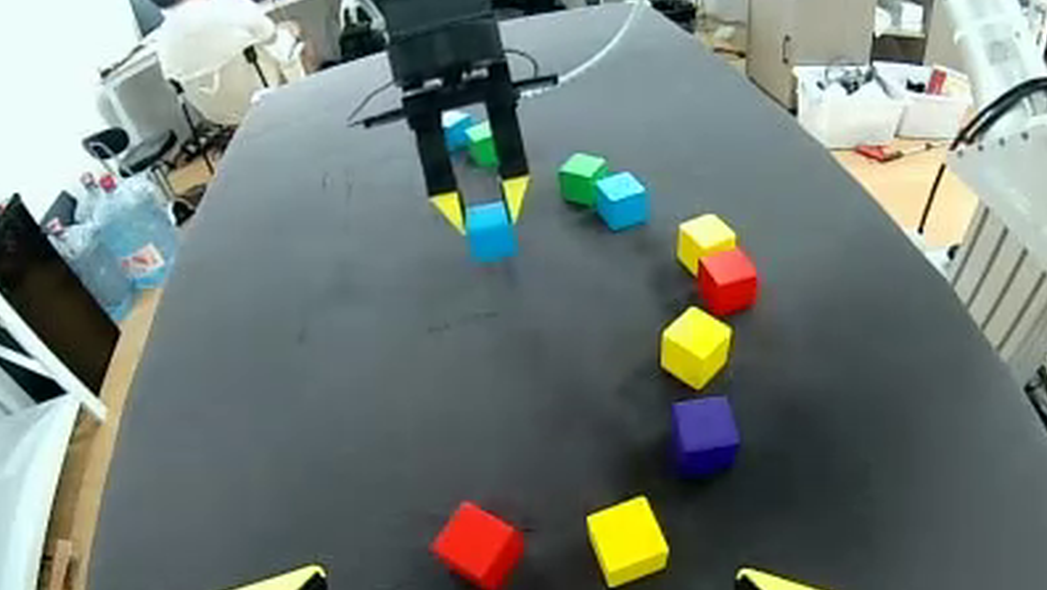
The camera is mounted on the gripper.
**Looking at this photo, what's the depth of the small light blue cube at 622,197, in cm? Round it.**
40 cm.

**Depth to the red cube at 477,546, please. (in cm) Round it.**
25 cm.

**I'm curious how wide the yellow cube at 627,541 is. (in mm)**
32 mm.

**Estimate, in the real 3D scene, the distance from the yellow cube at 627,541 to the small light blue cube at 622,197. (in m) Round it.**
0.26 m.

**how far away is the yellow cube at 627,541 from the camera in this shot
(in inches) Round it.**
10 in.

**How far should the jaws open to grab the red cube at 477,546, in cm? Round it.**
4 cm.

